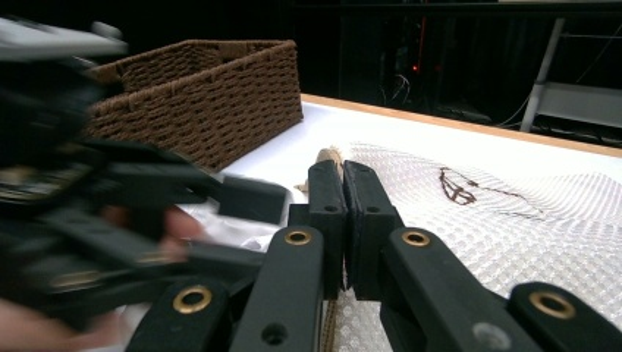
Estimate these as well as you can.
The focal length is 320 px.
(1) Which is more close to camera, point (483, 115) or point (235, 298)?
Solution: Point (235, 298).
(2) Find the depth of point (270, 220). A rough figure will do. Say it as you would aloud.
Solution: Seventeen centimetres.
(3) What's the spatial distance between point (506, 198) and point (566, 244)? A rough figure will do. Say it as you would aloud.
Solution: Seven centimetres.
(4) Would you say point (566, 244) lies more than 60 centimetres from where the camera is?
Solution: No.
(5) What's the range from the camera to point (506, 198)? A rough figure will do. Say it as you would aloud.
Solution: Thirty centimetres.
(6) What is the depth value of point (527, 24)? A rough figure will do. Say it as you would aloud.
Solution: One hundred fifty-eight centimetres.
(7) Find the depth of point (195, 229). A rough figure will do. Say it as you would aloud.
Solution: Seventeen centimetres.
